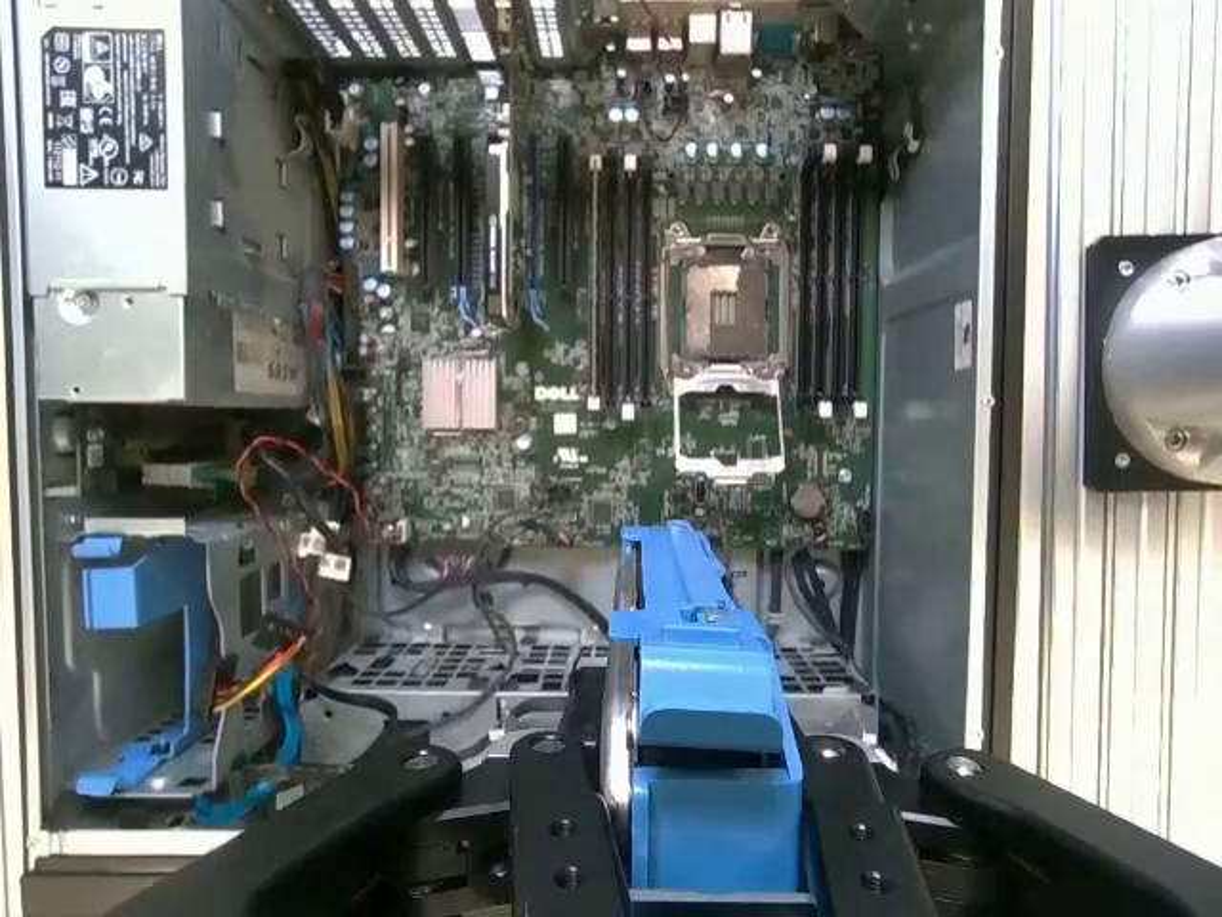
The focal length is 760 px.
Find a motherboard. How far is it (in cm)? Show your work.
Pixel: (613, 256)
Endpoints: (353, 279), (874, 285)
Size in pixels = √((874 − 353)² + (285 − 279)²) = 521 px
Actual size ≈ 31.4 cm
Distance = focal length × actual size / size in pixels = 760 × 31.4 / 521 = 45.8 cm
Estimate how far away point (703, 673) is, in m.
0.107
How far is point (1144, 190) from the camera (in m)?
0.473
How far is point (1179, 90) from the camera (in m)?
0.468
